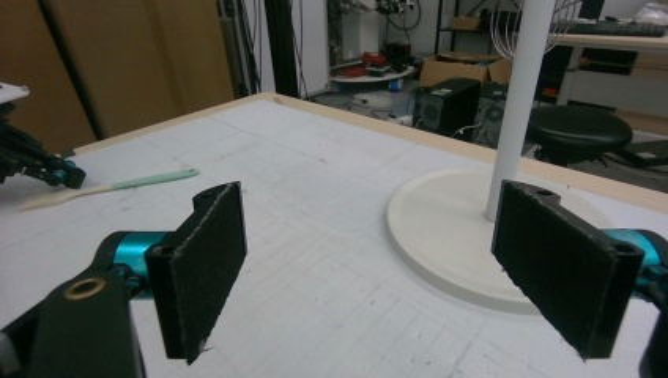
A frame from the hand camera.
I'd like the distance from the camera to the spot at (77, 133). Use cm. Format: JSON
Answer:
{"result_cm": 166.8}
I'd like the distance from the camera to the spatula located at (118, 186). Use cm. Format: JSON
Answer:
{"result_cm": 44.2}
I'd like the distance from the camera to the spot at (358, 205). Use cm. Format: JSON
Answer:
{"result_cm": 38.1}
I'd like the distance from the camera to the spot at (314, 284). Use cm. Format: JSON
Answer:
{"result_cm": 28.5}
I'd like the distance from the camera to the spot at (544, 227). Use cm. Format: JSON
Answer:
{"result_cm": 8.1}
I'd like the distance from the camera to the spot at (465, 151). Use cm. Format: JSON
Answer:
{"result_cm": 50.6}
